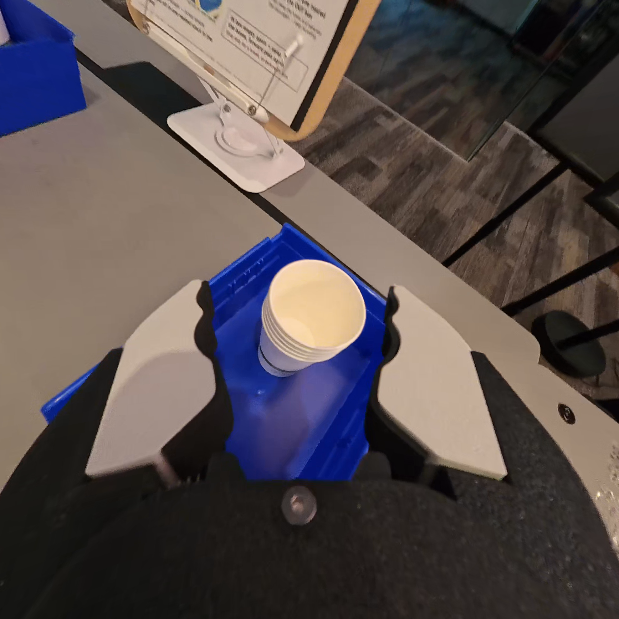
distance the grey table at [88, 241] and the white stand at [205, 133]
In metres, please. Digits only.
Answer:
0.298
I want to know how far the point at [245, 167] is from the camera. In metres, please. Digits only.
Answer:
0.510
i need the depth for the white stand at [205, 133]
In metres, please. Digits only.
Answer:
0.519
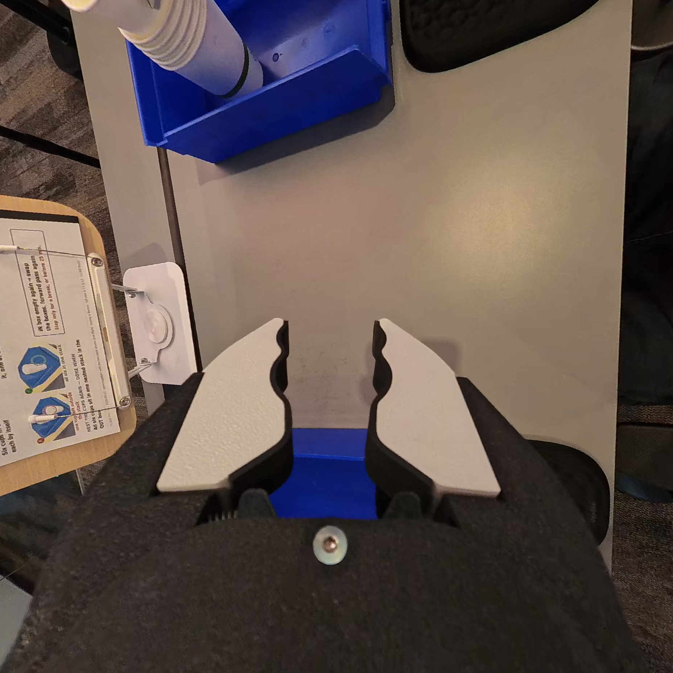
distance the instruction sheet at [42, 338] and the grey table at [400, 236]
In metres, please. Digits only.
Answer:
0.456
I want to know how far the point at [455, 421] is from the camera. In metres, please. Digits only.
Answer:
0.078
i need the depth for the grey table at [400, 236]
In metres, please. Digits only.
Answer:
0.362
